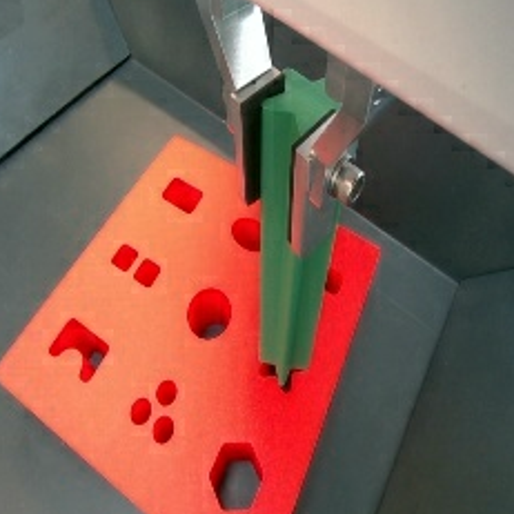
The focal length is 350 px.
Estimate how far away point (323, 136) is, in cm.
11.4
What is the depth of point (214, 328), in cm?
32.1
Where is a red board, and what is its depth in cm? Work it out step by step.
Pixel: (127, 359)
Endpoints: (83, 254), (321, 429)
Size in pixels = √((321 − 83)² + (429 − 254)²) = 295 px
True size ≈ 22.8 cm
Distance from the camera = focal length × true size / size in pixels = 350 × 22.8 / 295 = 27.1 cm
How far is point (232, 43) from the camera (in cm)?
12.2
